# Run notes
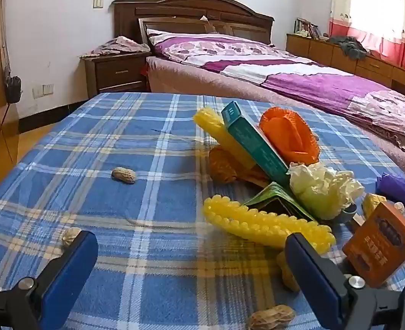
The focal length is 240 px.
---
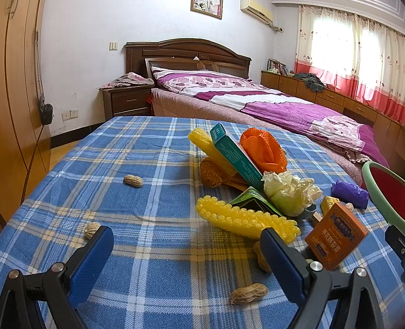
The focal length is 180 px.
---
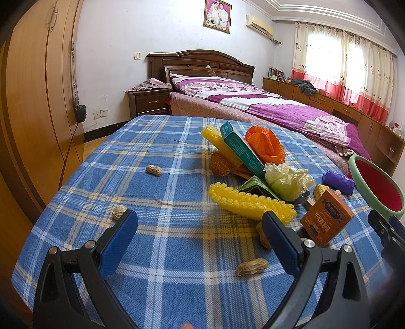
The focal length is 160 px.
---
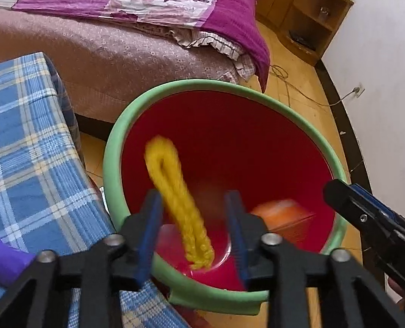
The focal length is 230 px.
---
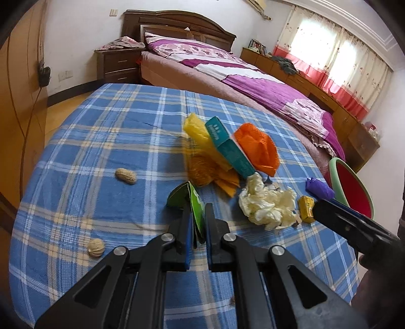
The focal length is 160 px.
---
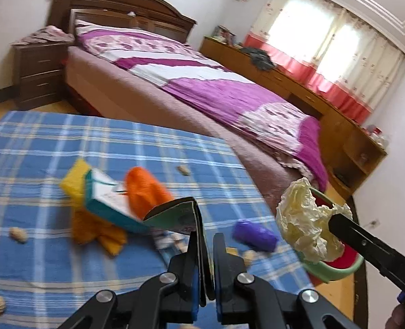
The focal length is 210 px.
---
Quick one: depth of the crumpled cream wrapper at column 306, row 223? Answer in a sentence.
Measured from the camera, the crumpled cream wrapper at column 306, row 223 is 14.3 centimetres away.

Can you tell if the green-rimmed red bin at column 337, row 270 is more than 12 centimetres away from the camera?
yep

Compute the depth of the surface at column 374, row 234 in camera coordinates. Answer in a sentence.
From where the picture was taken, the surface at column 374, row 234 is about 120.8 centimetres away.

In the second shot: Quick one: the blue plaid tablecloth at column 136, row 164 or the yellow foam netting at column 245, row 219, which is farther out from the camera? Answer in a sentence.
Out of the yellow foam netting at column 245, row 219 and the blue plaid tablecloth at column 136, row 164, the one further from the camera is the blue plaid tablecloth.

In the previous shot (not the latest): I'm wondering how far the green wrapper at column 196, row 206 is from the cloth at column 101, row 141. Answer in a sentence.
The cloth at column 101, row 141 and the green wrapper at column 196, row 206 are 17.3 centimetres apart.

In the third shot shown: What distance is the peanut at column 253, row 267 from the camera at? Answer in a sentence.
Looking through the camera, the peanut at column 253, row 267 is about 10.7 centimetres away.

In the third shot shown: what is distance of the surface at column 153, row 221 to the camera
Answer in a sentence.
The depth of the surface at column 153, row 221 is 15.4 centimetres.

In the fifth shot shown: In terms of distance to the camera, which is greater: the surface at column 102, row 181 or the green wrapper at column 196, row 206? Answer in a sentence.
Of the surface at column 102, row 181 and the green wrapper at column 196, row 206, the one farther from the camera is the surface at column 102, row 181.

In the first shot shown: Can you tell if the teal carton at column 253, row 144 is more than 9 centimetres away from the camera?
yep

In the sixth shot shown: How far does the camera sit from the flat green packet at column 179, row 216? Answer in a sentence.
Relative to the camera, the flat green packet at column 179, row 216 sits at a depth of 11.7 centimetres.

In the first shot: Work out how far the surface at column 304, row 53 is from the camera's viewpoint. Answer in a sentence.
The camera sees the surface at column 304, row 53 at a depth of 294.8 centimetres.

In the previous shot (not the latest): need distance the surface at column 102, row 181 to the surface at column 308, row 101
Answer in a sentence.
The surface at column 102, row 181 and the surface at column 308, row 101 sit about 203.0 centimetres from each other.

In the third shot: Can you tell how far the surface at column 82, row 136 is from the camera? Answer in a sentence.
Seen from the camera, the surface at column 82, row 136 lies at a depth of 128.5 centimetres.

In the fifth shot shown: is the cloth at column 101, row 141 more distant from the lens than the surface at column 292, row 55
nope

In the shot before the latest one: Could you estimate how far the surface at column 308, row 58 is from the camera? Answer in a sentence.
The camera depth at the surface at column 308, row 58 is 201.9 centimetres.

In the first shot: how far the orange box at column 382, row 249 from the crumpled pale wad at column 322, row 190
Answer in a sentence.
The orange box at column 382, row 249 and the crumpled pale wad at column 322, row 190 are 7.0 centimetres apart.

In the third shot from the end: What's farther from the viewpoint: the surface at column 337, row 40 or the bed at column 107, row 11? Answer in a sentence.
Measured from the camera, the farther of the surface at column 337, row 40 and the bed at column 107, row 11 is the surface at column 337, row 40.

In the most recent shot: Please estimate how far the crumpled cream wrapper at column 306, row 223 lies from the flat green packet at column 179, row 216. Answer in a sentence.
Going straight from the crumpled cream wrapper at column 306, row 223 to the flat green packet at column 179, row 216 covers 10.0 centimetres.

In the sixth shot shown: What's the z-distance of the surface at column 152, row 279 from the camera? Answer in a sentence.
The distance between the lens and the surface at column 152, row 279 is 7.3 centimetres.

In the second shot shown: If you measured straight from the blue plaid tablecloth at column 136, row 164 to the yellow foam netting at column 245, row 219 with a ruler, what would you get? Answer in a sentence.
Taking depth into account, the blue plaid tablecloth at column 136, row 164 and the yellow foam netting at column 245, row 219 are 18.6 centimetres apart.

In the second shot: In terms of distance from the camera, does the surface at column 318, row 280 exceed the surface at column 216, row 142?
nope

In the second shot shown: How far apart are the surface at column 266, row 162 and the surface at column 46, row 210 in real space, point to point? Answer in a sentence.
The real-world distance between the surface at column 266, row 162 and the surface at column 46, row 210 is approximately 27.9 centimetres.

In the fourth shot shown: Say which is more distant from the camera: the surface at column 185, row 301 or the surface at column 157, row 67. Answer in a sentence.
When the surface at column 185, row 301 and the surface at column 157, row 67 are compared by camera distance, the farther is the surface at column 157, row 67.

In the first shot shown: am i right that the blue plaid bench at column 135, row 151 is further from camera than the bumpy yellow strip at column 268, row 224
yep

